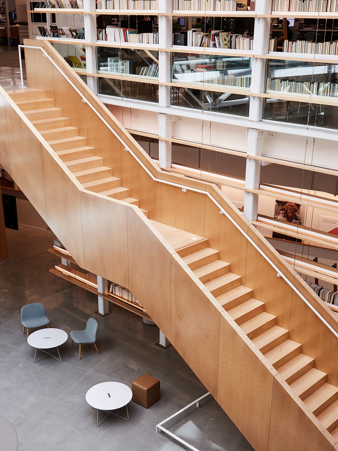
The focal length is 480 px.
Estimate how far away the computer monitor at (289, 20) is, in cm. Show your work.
Endpoints: (279, 20), (294, 21)
True span ≈ 24.6 cm
Span in the image = √((294 − 279)² + (21 − 20)²) = 15 px
Depth = focal length × true span ÷ span in the image = 480 × 24.6 ÷ 15 = 787.2 cm
